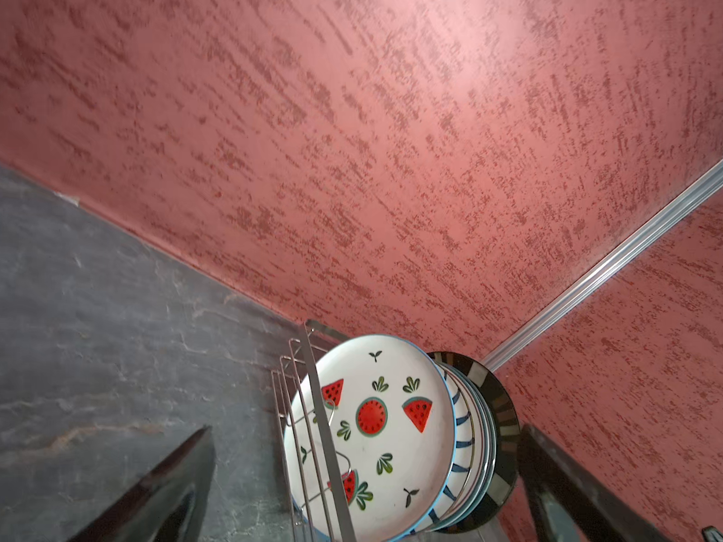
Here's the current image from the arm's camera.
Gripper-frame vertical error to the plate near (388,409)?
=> down 21.0cm
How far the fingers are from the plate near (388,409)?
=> 28.4cm
